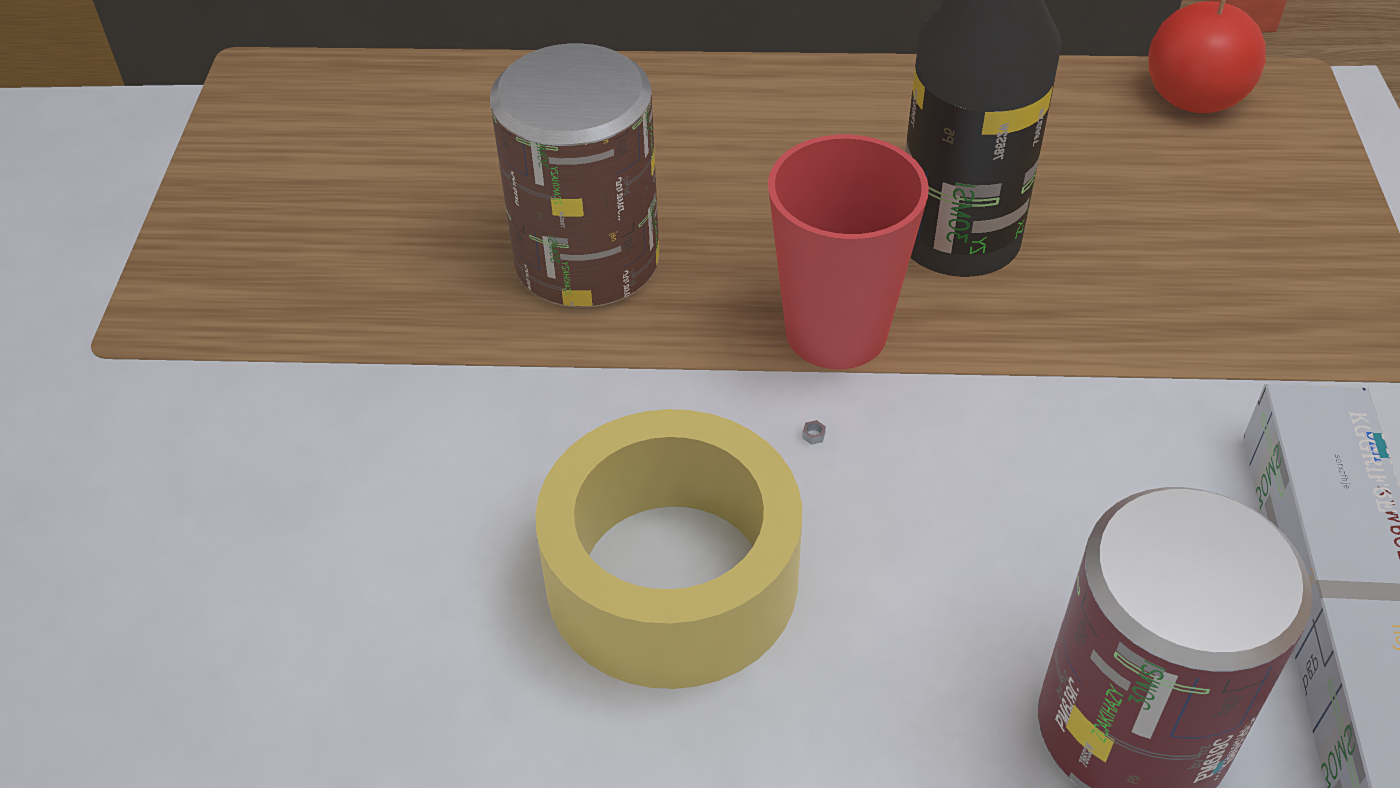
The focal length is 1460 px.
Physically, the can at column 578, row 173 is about 12.6 centimetres in length.
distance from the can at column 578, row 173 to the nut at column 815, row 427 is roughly 15.8 centimetres
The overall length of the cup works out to 10.6 centimetres.
